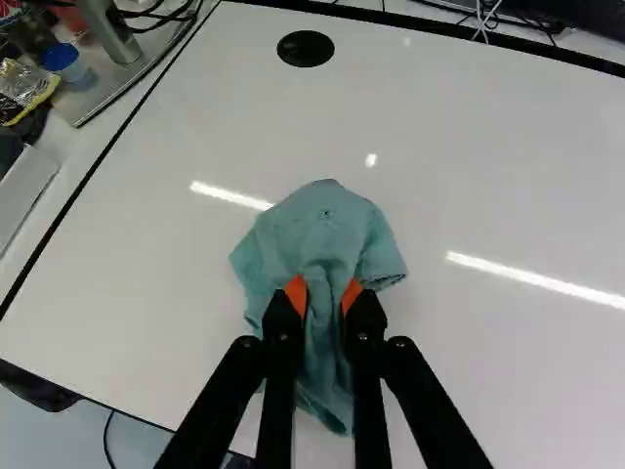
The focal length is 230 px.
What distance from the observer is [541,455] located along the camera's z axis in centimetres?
18.2

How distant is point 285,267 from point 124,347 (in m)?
0.186

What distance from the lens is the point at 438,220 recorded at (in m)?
0.259

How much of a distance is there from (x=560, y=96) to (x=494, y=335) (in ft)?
1.229

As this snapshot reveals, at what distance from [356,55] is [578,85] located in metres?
0.346

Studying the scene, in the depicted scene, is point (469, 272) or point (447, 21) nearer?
point (469, 272)

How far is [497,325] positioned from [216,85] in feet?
1.491

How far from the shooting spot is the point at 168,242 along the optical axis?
24.8cm

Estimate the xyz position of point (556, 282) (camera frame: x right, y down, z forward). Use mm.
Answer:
(242, 41, 235)

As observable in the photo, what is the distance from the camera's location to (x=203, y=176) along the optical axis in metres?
0.278

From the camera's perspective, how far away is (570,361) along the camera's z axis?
0.209 m

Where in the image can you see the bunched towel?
[326,229]

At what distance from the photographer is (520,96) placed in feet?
1.072

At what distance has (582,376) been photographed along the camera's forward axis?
0.205m

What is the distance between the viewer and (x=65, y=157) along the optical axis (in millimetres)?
335

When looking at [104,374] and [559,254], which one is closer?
[104,374]

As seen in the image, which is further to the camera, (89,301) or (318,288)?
(89,301)

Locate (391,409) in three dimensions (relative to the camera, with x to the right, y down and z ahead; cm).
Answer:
(5.8, 13.9, 19.2)
